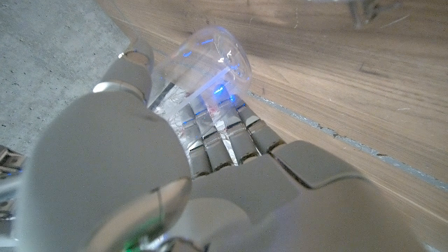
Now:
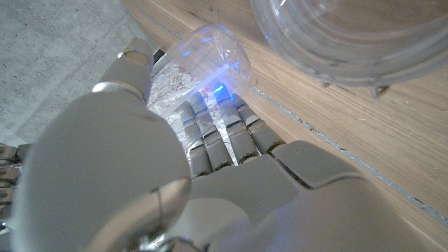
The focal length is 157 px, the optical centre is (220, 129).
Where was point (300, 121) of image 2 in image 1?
[320, 127]
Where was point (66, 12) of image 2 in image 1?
[85, 57]
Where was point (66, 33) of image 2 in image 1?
[85, 74]
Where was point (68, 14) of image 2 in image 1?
[86, 58]
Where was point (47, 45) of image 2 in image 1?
[68, 87]
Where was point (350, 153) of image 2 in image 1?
[392, 159]
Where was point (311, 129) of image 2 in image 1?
[334, 135]
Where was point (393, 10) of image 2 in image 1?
out of view
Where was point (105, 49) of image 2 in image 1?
hidden
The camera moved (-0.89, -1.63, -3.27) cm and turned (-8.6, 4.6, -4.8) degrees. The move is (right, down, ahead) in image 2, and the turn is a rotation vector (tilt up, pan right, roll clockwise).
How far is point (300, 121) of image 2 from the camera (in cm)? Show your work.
Match in image 1: (320, 127)
Lens distortion: small
Without the rotation = (320, 127) rotated by (8.6, -4.6, 4.8) degrees = (305, 111)
Shift in y = 111 − 121 = -10 px
Pixels from centre = 111 − 129 = -18 px
Depth = (focal length × move down − pixels from centre × move ahead) ÷ shift = (157 × (-1.63) − (-18) × (-3.27)) ÷ (-10) = (-255.91 − 58.86) ÷ (-10) = -314.77 ÷ (-10) = 31.5 cm
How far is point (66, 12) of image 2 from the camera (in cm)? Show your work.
Match in image 1: (85, 57)
Lens distortion: small, but non-square pixels can throw off triangulation
Depth ≈ 61.9 cm
